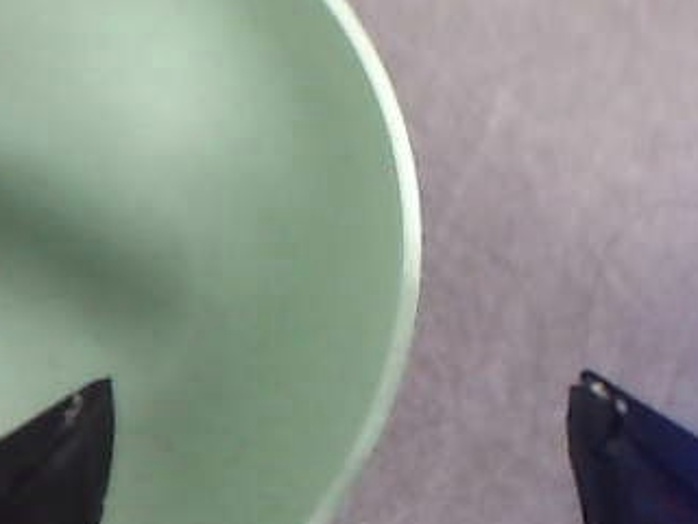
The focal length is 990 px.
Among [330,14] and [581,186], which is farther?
[581,186]

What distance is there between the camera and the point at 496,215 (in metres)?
0.292

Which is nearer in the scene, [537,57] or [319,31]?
[319,31]

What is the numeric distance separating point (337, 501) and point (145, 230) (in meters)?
0.151

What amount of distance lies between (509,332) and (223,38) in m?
0.124

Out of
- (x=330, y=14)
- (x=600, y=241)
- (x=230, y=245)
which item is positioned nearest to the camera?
(x=330, y=14)

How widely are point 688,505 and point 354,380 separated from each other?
0.413 ft

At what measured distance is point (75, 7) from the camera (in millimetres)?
221

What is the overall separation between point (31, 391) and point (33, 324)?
0.055 ft

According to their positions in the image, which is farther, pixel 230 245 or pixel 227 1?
pixel 230 245

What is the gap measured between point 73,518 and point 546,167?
8.73 inches

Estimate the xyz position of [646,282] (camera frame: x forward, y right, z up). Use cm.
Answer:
(29.3, 8.8, -0.6)

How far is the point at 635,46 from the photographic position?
0.303m

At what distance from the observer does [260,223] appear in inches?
9.46

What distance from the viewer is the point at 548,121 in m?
0.298

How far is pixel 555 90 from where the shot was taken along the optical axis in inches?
11.78

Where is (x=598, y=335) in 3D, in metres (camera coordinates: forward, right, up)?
(0.290, 0.072, -0.021)

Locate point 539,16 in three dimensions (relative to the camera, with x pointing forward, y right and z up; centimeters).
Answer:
(30.2, 5.9, 7.6)

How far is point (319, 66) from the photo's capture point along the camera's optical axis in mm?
201

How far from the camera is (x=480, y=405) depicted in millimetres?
284

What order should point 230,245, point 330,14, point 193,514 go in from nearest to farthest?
point 330,14 → point 193,514 → point 230,245

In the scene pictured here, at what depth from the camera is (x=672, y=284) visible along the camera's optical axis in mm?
294

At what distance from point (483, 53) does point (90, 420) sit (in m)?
0.222
